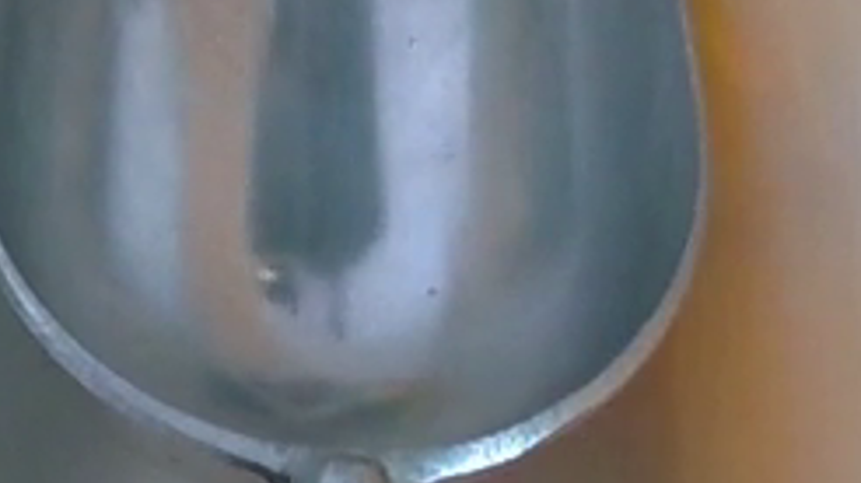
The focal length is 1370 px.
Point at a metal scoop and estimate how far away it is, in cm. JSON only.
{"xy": [337, 148], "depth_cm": 12.6}
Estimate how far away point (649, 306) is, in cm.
11.0
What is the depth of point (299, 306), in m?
0.118
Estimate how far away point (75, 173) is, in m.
0.118
